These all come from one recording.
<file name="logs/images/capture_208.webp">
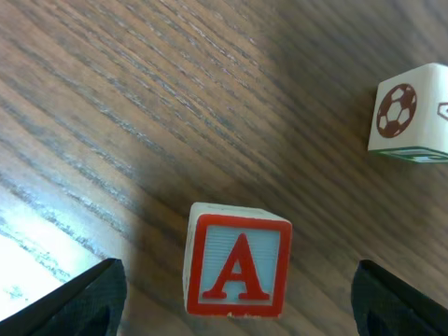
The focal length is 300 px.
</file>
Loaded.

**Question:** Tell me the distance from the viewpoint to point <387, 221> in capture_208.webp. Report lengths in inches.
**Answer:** 5.2

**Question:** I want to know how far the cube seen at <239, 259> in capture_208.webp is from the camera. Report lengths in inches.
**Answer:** 3.4

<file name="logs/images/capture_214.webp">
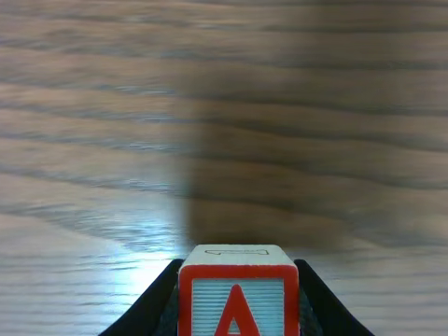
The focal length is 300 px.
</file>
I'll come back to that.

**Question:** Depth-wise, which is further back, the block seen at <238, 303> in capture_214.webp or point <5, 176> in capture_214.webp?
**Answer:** point <5, 176> in capture_214.webp

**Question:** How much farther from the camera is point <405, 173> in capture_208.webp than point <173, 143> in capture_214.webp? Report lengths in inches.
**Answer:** 1.0

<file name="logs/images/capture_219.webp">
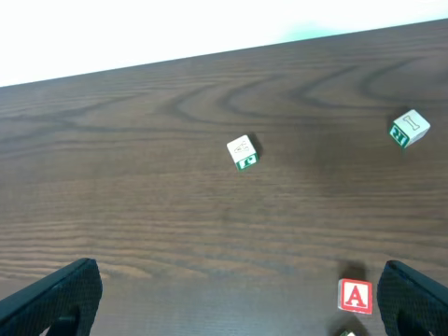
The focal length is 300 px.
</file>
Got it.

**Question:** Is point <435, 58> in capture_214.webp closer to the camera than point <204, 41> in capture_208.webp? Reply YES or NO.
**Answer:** YES

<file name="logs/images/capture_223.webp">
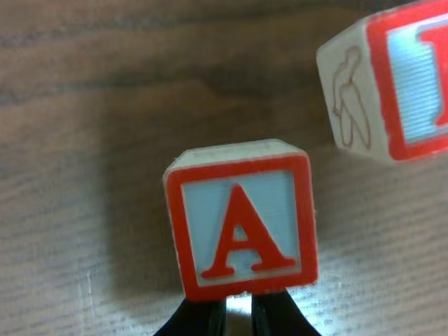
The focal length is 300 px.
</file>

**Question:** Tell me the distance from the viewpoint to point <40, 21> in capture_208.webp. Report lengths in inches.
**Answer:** 4.3

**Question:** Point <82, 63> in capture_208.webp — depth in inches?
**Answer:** 4.4

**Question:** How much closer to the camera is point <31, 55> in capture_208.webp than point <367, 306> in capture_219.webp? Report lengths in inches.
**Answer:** 7.3

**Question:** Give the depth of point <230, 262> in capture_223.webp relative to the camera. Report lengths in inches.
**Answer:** 2.5

